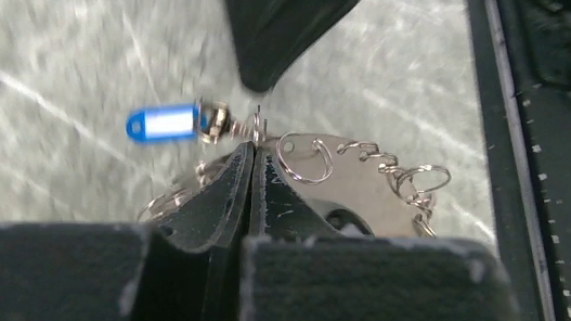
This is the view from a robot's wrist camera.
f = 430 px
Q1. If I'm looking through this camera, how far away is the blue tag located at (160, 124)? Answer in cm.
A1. It's about 26.2 centimeters away.

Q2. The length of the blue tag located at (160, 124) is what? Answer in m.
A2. It's about 0.042 meters long.

